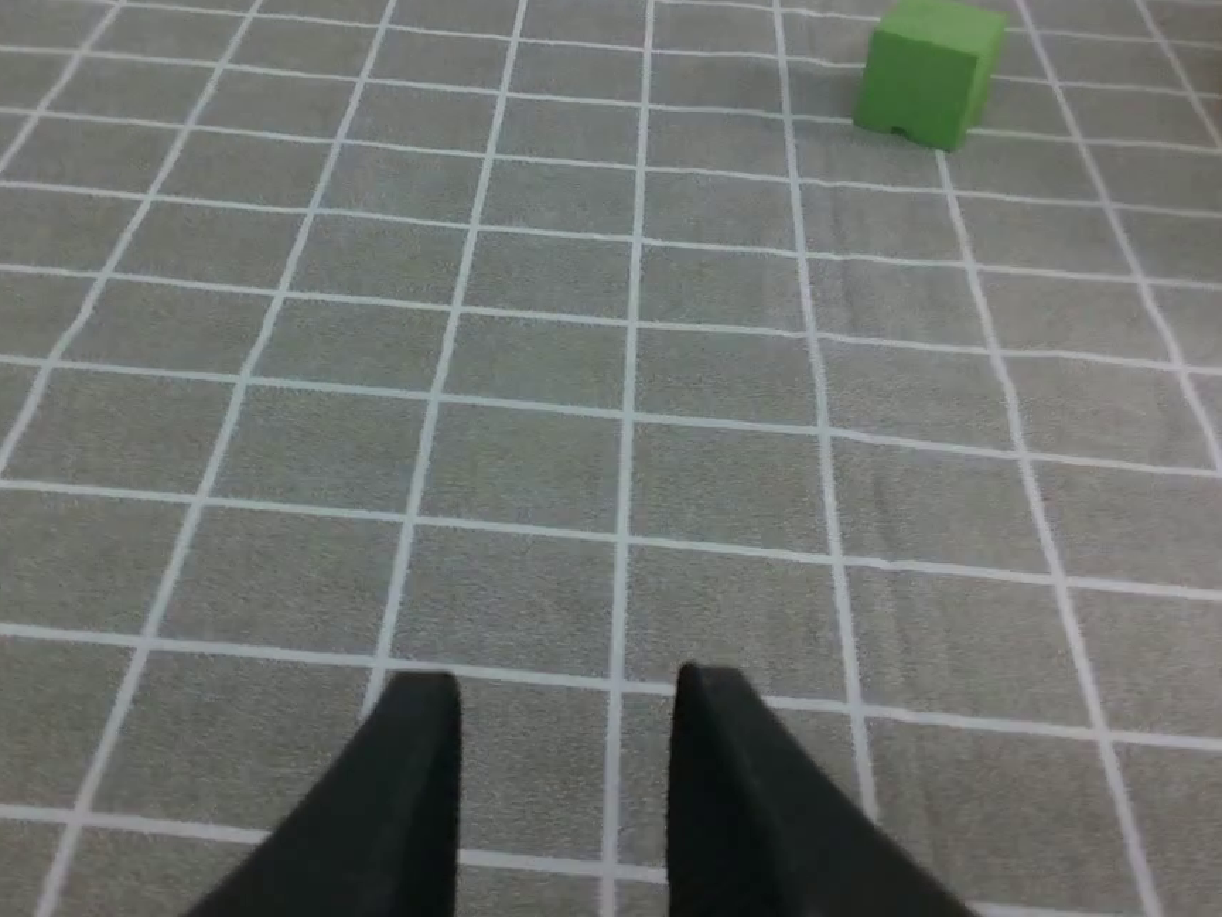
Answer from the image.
[request] the small green cube, width
[reply] About 39 millimetres
[request] Estimate the camera's range to the small green cube.
[reply] About 406 millimetres
